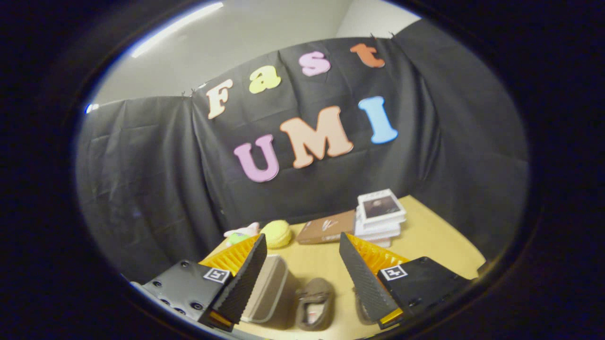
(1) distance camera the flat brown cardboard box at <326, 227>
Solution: The camera depth at the flat brown cardboard box at <326, 227> is 663 mm.
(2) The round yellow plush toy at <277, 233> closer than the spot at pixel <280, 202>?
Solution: yes
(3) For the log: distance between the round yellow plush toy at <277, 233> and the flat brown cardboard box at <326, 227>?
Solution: Taking depth into account, the round yellow plush toy at <277, 233> and the flat brown cardboard box at <326, 227> are 227 mm apart.
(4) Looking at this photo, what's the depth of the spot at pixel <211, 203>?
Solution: The spot at pixel <211, 203> lies at roughly 1038 mm from the camera.
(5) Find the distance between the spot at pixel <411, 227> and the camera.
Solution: The camera sees the spot at pixel <411, 227> at a depth of 510 mm.
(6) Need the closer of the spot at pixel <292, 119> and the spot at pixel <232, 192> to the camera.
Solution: Looking at the spot at pixel <292, 119> and the spot at pixel <232, 192>, the camera sits closer to the spot at pixel <292, 119>.
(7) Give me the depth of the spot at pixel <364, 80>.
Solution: Seen from the camera, the spot at pixel <364, 80> lies at a depth of 808 mm.
